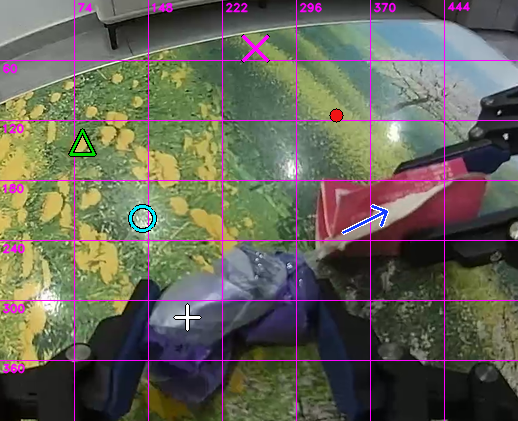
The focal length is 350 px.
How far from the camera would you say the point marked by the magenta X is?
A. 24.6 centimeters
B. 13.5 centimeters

A

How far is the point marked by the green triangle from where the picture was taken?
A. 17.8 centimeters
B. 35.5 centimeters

A

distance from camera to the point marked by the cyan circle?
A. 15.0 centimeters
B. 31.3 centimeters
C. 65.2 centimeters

A

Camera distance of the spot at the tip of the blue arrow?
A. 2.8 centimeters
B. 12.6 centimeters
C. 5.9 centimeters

B

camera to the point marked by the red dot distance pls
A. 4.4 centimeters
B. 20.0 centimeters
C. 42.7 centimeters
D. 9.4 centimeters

B

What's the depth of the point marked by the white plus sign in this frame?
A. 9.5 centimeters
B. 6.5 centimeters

A

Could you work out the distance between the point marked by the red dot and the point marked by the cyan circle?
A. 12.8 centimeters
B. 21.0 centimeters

A

